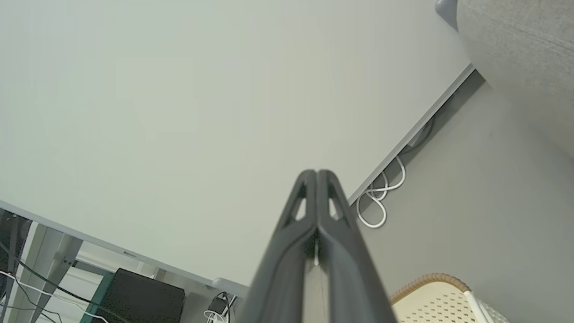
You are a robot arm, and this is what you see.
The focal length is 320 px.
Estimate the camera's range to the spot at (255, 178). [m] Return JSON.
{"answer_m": 0.822}
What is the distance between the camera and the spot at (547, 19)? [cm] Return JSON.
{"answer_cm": 22.8}
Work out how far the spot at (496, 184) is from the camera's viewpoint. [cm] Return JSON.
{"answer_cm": 57.8}
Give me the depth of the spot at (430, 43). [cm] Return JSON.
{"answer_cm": 66.4}
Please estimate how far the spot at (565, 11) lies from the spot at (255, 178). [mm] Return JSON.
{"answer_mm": 696}
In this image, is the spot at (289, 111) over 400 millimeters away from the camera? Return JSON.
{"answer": true}
